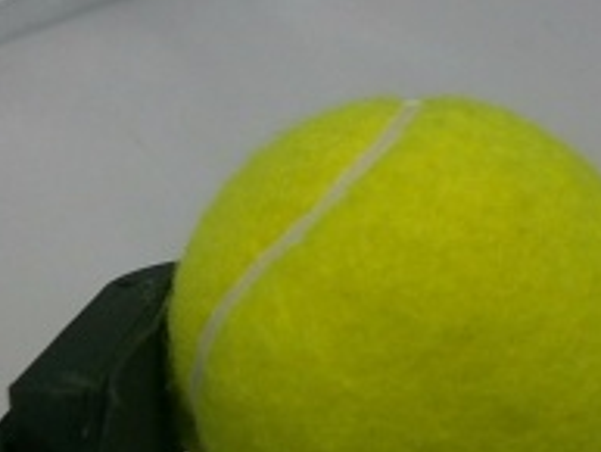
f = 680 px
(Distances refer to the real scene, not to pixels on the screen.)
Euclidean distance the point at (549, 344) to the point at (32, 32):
26.3 cm
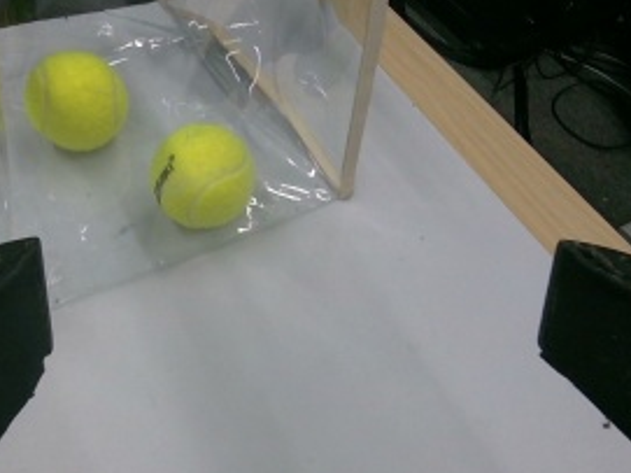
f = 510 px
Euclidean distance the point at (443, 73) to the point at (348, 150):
23.4 cm
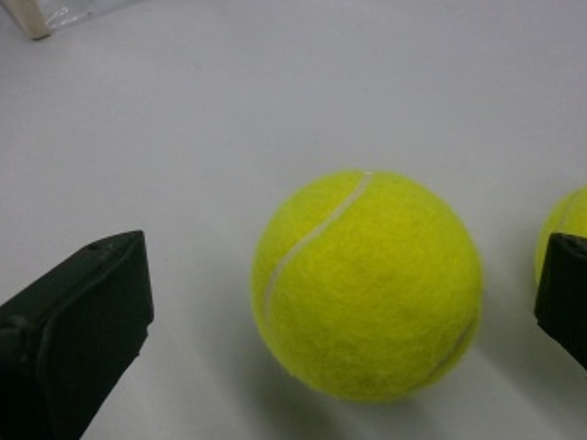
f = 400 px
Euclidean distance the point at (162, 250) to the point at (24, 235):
5.8 cm
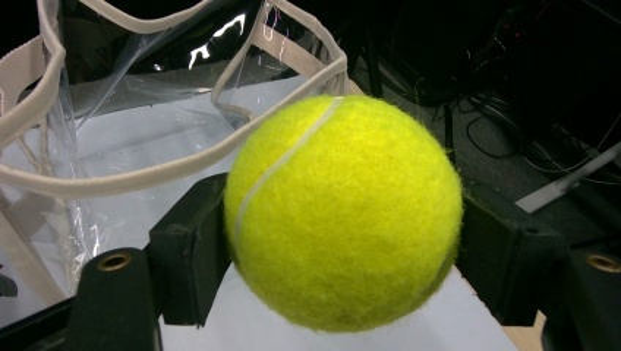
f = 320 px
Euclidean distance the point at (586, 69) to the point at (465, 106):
55.7 cm
